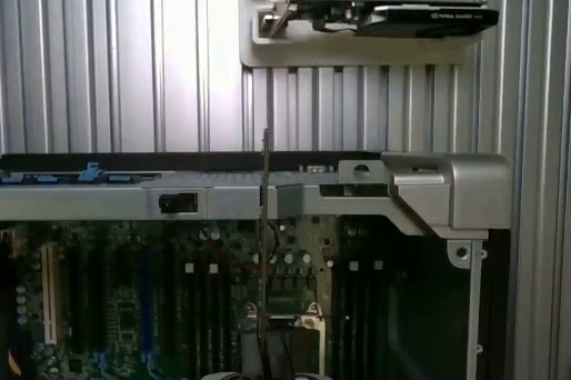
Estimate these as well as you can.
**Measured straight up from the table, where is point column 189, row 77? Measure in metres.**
0.000

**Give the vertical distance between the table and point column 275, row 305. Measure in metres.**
0.016

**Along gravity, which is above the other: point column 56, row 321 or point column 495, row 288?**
point column 495, row 288

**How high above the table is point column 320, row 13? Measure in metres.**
0.068

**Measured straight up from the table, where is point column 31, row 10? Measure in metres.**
0.000

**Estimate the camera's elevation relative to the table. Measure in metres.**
0.388

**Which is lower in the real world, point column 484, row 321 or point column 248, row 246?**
point column 248, row 246

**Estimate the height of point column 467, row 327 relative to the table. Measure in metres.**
0.165

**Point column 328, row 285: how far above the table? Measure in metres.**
0.016

